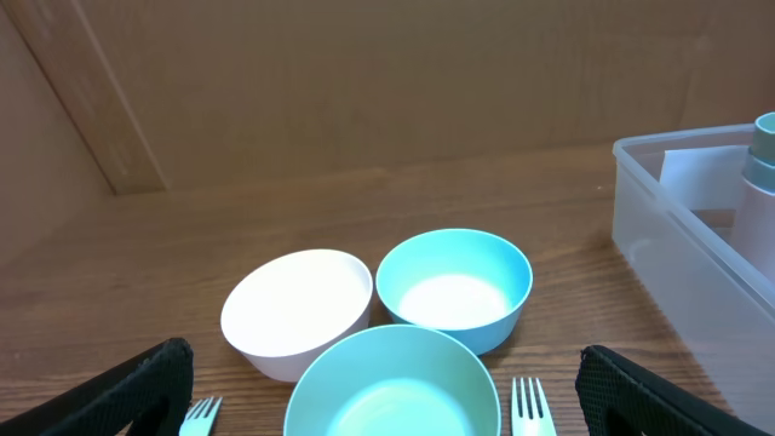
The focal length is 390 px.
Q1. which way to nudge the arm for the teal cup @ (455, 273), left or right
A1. Right

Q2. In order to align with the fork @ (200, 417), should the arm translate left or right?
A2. Left

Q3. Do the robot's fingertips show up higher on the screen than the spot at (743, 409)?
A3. Yes

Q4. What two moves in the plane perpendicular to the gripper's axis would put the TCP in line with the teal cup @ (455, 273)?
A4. Right: 6.3 cm, down: 13.6 cm

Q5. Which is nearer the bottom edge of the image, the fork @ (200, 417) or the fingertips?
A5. The fork @ (200, 417)

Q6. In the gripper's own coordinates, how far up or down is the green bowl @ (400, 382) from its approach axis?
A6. Down: 15.0 cm

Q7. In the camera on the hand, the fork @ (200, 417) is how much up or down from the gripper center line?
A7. Down: 17.0 cm

